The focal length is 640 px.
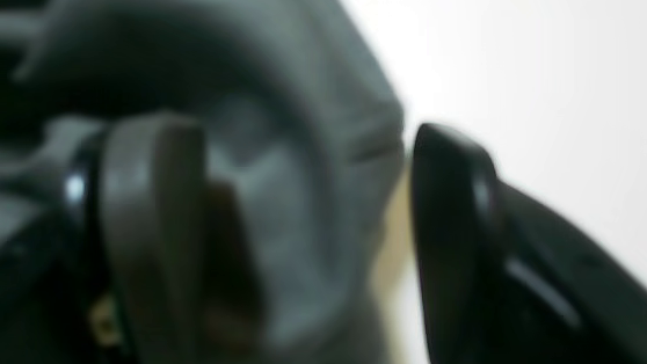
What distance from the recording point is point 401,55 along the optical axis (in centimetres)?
18.5

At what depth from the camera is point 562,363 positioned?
75 millimetres

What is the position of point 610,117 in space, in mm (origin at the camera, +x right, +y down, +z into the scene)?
(78, -17, 176)

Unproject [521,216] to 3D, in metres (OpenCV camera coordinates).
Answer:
(0.028, 0.005, 0.090)

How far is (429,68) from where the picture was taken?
0.600 feet

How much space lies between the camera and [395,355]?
160 millimetres

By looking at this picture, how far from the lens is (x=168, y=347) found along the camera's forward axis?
0.300ft

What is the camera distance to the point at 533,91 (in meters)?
0.18

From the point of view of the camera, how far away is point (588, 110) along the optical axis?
177 mm

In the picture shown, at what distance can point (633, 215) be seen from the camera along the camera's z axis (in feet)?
0.55

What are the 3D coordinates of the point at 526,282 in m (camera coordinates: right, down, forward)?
(0.026, 0.013, 0.082)

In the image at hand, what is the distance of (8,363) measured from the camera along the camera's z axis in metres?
0.07

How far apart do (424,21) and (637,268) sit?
0.291 ft
